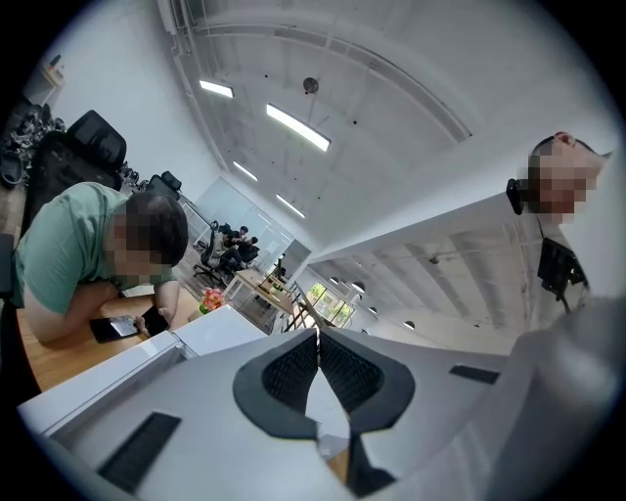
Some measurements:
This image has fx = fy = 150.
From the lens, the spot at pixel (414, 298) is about 15.6 feet away.
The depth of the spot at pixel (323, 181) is 12.7 feet.
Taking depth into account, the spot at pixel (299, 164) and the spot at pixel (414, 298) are 19.6 feet apart.
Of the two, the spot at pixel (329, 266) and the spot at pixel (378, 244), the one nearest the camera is the spot at pixel (378, 244).
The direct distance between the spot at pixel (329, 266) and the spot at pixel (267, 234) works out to 9.8 feet.
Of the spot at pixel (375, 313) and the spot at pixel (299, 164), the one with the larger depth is the spot at pixel (375, 313).
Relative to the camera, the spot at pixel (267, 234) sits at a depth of 17.3 feet.
